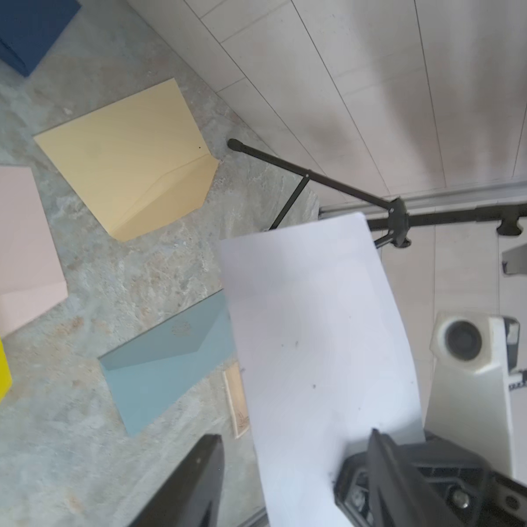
left or right the dark blue envelope at pixel (2, 32): left
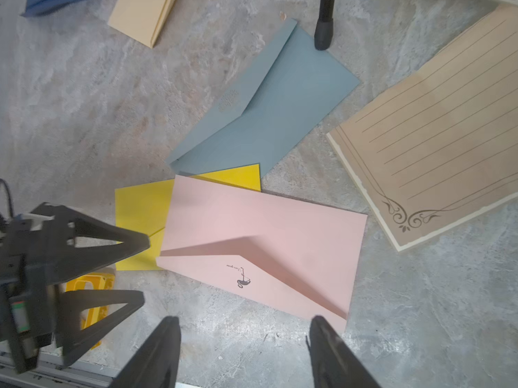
left or right the pink envelope at pixel (261, 231): right
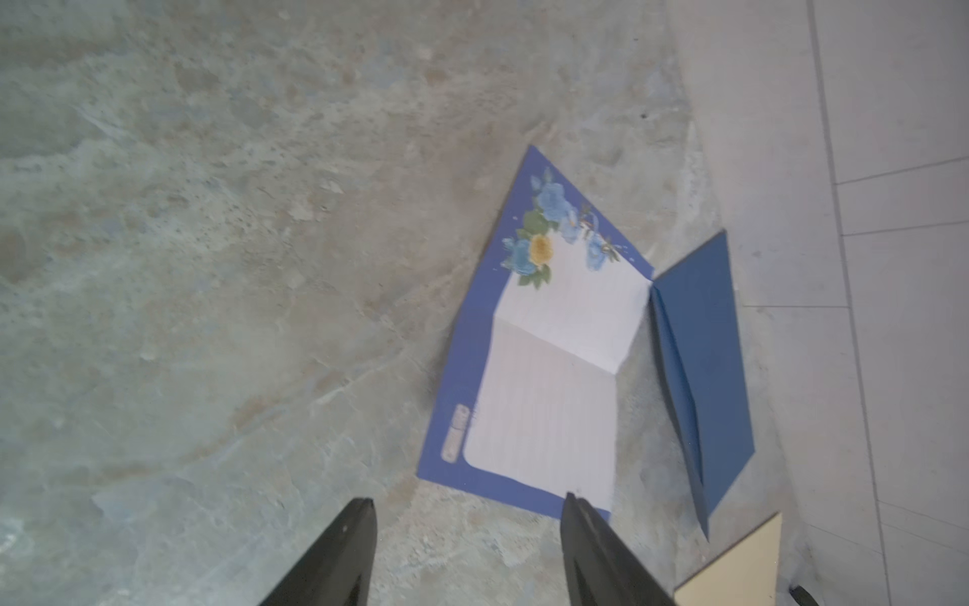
left or right the dark blue envelope: right
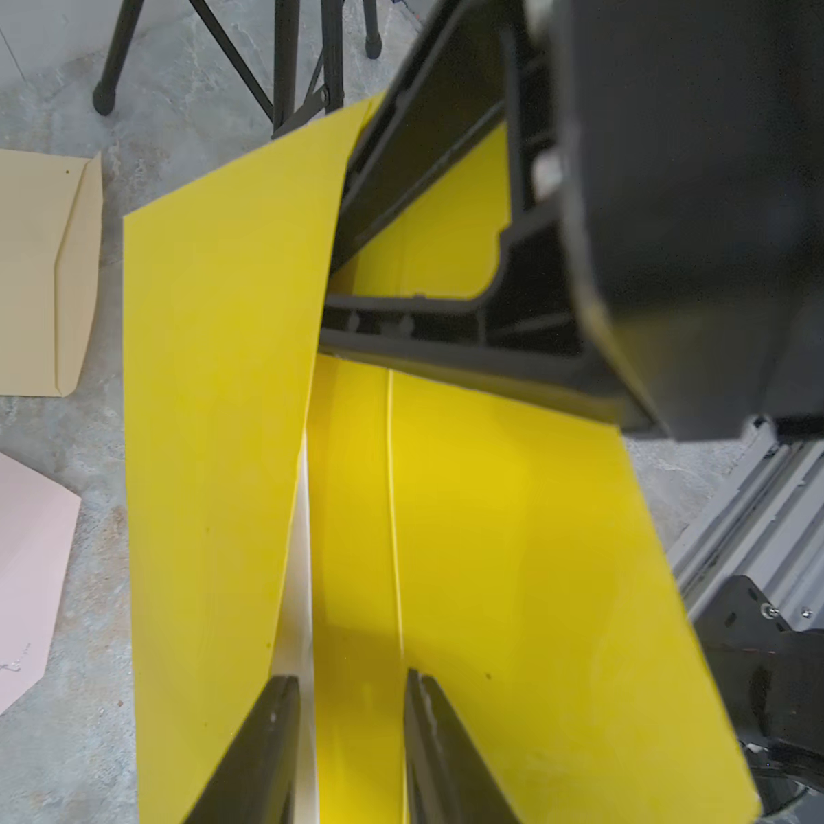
left or right the thin white strip at pixel (303, 557): left
